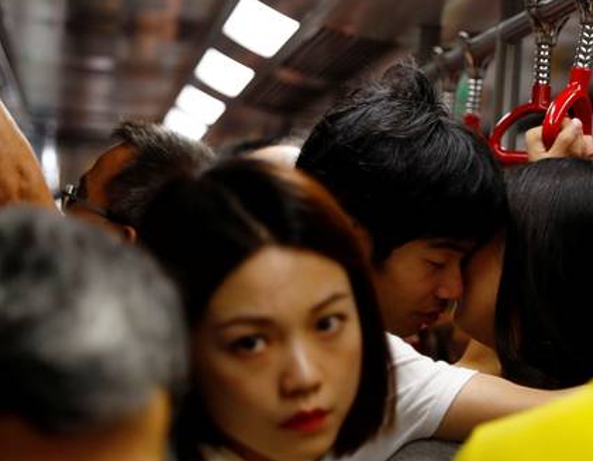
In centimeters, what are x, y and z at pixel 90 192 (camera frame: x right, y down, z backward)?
(-38, -7, -212)

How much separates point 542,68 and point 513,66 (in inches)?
23.7

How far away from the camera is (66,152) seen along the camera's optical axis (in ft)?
26.8

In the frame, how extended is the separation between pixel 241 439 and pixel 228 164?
0.28 metres

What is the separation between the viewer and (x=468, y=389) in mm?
1504

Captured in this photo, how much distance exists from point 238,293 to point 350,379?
16cm

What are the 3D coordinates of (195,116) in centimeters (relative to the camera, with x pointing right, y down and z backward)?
(-53, -60, -598)

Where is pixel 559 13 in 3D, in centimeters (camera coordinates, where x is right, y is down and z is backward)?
(50, -41, -221)

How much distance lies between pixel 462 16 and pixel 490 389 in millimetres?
2317

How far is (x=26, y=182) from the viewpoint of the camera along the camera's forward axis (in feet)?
5.48

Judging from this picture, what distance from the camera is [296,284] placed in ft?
3.60

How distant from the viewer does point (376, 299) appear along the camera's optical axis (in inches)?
48.3

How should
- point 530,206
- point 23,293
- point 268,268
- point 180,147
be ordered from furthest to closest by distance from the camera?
1. point 180,147
2. point 530,206
3. point 268,268
4. point 23,293

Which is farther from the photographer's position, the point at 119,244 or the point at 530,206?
the point at 530,206

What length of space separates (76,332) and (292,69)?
3.81 meters

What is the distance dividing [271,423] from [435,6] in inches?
102

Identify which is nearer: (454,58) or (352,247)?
(352,247)

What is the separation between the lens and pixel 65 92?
6002mm

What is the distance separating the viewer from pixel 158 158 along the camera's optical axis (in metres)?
2.04

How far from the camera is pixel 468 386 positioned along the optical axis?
1.51 meters

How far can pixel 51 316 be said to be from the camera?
0.70 metres

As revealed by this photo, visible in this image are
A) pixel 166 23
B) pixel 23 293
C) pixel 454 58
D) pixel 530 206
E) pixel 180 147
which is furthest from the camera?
pixel 166 23

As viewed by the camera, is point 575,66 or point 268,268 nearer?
point 268,268
